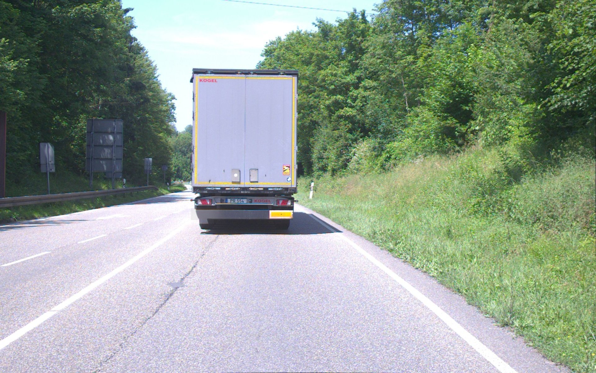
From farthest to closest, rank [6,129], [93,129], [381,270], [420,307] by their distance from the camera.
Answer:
1. [93,129]
2. [6,129]
3. [381,270]
4. [420,307]

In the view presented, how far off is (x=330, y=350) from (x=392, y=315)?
2.33 metres

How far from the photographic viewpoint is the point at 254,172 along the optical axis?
25232mm

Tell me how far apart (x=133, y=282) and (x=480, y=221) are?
10207 mm

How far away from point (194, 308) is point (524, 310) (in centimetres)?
354

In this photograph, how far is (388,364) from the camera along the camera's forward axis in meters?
8.31

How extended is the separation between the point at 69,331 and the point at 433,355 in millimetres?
3460

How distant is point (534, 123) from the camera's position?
1080 inches

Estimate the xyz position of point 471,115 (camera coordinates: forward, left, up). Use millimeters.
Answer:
(39190, -6446, 2443)

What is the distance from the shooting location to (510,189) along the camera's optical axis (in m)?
22.5

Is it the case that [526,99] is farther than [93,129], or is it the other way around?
[93,129]

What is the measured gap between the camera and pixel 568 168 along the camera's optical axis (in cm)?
2288

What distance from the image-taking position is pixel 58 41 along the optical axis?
53.8 metres

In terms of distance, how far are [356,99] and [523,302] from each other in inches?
2732

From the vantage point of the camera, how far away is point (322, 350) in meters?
8.94

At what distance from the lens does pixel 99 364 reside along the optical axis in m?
8.30

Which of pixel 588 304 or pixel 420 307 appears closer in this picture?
pixel 588 304

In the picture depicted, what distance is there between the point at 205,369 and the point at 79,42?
4796cm

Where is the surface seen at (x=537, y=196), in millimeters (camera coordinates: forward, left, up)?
(20347, -4624, -261)

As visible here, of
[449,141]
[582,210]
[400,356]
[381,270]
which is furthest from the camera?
[449,141]

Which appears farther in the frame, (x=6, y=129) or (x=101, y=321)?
(x=6, y=129)

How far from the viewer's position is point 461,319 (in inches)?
429

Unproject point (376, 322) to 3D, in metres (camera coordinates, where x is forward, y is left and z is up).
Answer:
(10.60, -0.80, -1.38)
